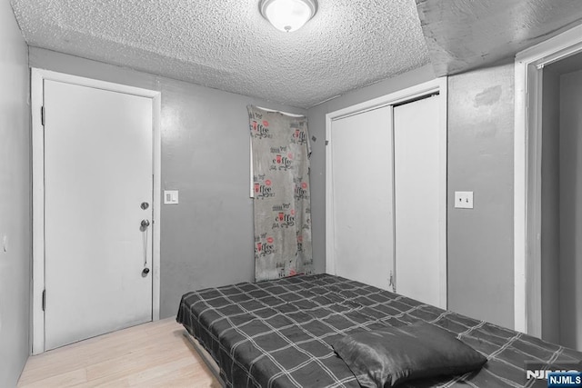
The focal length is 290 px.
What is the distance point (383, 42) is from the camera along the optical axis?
206 cm

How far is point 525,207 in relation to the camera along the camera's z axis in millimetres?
1846

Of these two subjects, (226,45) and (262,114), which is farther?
(262,114)

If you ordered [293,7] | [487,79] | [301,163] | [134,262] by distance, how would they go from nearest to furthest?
[293,7], [487,79], [134,262], [301,163]

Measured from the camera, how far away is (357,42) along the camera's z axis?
206cm

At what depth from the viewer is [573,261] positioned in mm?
2207

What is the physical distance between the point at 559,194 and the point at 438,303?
126 centimetres

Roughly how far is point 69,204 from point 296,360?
2.06 m

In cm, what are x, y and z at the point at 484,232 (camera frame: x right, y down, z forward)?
(136, 27, 205)

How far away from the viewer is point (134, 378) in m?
1.76

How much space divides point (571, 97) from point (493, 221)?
1.23 m

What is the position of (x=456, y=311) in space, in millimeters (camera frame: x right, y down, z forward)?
(1247, 881, 2193)

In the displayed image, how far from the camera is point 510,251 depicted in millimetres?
1922

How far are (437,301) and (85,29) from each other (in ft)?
10.6

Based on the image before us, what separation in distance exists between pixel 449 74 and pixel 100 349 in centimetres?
330

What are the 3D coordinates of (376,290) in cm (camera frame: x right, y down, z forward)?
(64, 72, 219)

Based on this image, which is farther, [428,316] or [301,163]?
[301,163]

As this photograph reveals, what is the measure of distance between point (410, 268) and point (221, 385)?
70.7 inches

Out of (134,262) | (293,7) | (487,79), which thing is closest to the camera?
(293,7)

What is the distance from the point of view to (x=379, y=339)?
1.25m

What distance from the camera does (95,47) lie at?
2.13 meters

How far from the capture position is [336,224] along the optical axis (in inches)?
130
